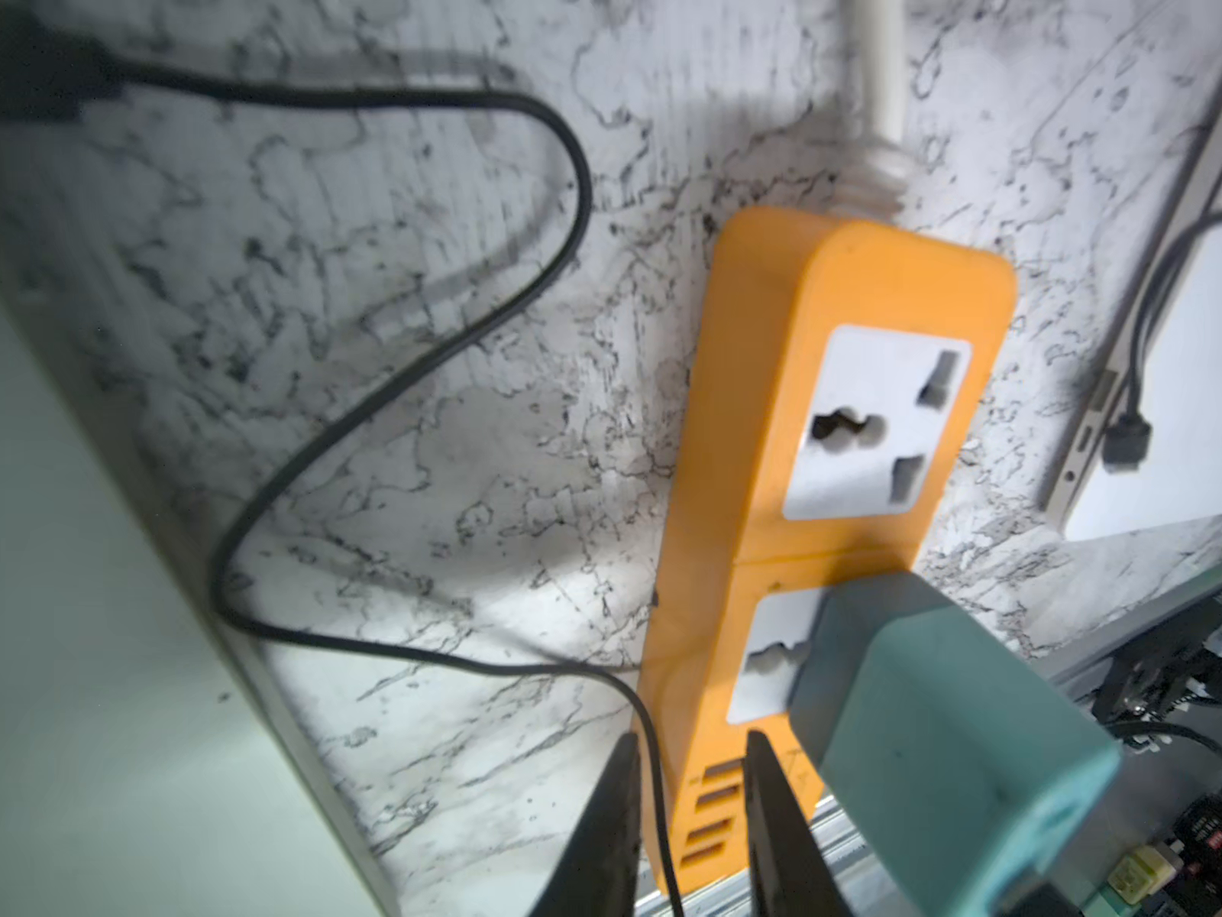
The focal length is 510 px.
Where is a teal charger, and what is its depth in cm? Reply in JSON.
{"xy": [946, 756], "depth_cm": 8.1}
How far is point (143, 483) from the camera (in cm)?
7.2
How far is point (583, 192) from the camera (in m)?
0.078
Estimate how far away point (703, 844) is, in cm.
12.3
